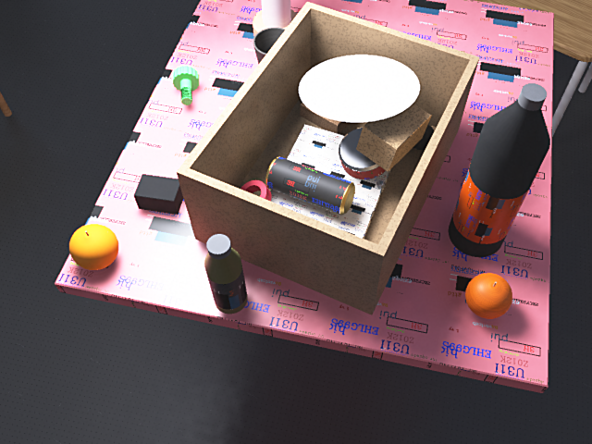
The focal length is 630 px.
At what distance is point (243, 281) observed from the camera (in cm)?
87.8

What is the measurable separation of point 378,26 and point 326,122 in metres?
0.18

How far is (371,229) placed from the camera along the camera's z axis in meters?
0.99

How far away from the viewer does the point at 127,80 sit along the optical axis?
250.6cm

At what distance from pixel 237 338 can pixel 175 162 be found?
935 millimetres

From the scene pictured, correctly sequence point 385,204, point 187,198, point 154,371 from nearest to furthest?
point 187,198 → point 385,204 → point 154,371

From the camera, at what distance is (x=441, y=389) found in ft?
5.88

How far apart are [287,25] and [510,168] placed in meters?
0.60

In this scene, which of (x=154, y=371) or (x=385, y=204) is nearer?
(x=385, y=204)

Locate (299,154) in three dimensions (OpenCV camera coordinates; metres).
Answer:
(0.006, -0.114, 1.054)

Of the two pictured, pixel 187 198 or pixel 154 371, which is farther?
pixel 154 371

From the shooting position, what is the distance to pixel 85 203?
7.156 feet

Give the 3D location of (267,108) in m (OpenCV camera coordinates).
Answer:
(-0.046, -0.185, 1.029)

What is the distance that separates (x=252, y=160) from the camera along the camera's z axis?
1051 mm

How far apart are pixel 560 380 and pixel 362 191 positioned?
3.790 ft

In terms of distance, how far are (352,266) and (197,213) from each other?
0.805ft

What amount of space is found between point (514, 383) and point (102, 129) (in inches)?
75.03

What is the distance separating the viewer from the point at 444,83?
102.4 cm

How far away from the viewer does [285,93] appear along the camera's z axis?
107.6 centimetres

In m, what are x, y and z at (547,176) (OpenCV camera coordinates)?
(0.428, -0.078, 1.049)

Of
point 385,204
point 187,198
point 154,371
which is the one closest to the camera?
point 187,198

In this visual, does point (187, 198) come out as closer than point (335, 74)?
Yes

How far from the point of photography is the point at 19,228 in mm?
2126
